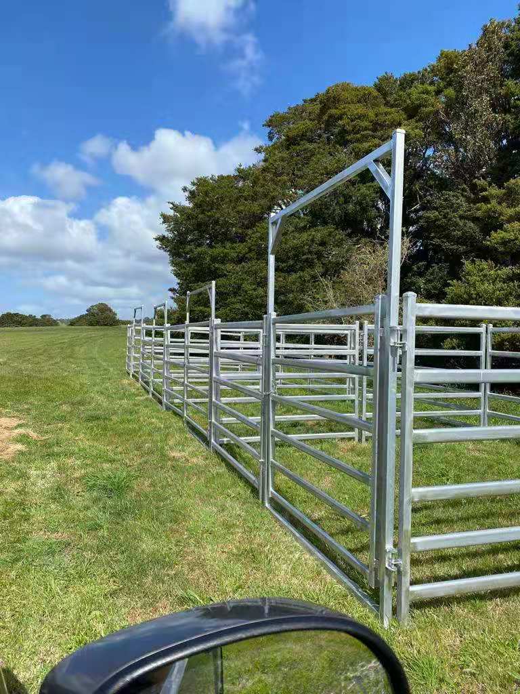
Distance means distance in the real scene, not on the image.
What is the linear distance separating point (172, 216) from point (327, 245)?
1131 cm

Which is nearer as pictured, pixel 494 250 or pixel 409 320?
pixel 409 320

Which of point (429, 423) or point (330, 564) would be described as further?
point (429, 423)

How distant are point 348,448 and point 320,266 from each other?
16891mm

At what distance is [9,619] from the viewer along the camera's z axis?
2.55m

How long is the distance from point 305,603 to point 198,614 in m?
0.25

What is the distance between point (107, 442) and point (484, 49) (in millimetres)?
20053

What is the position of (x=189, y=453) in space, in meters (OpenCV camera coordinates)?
(-0.83, 1.25, 5.94)

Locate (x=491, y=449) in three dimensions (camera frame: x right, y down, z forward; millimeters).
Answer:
(2785, 1232, 6082)

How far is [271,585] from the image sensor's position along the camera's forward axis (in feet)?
9.41

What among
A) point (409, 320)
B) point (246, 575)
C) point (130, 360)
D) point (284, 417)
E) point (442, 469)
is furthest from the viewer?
point (130, 360)

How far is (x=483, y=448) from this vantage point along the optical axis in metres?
6.13

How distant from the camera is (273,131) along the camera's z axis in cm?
2892

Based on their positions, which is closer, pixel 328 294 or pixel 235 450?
pixel 235 450

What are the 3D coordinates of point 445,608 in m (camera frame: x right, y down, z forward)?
(0.95, 1.34, 2.59)

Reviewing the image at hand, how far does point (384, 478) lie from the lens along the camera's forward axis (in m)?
2.53

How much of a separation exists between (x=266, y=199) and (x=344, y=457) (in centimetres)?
2226

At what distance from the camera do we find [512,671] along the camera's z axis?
2109 mm

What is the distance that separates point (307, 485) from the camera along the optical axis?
134 inches

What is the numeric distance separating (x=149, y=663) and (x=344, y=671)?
407 millimetres

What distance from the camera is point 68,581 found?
115 inches

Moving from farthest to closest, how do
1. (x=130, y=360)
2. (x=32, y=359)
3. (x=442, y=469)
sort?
1. (x=32, y=359)
2. (x=130, y=360)
3. (x=442, y=469)

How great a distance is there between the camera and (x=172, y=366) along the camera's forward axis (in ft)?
48.9
